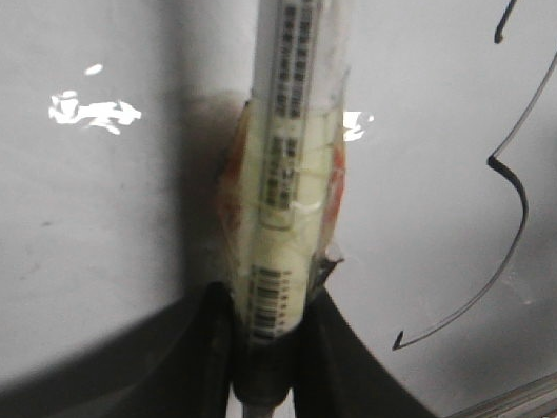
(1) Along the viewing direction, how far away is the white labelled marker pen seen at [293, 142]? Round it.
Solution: 8 cm.
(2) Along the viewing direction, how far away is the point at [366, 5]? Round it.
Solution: 11 cm.
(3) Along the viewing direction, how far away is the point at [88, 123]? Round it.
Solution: 9 cm.
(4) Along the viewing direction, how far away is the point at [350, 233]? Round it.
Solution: 14 cm.
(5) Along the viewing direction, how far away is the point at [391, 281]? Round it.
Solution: 15 cm.
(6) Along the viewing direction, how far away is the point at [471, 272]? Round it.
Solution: 18 cm.
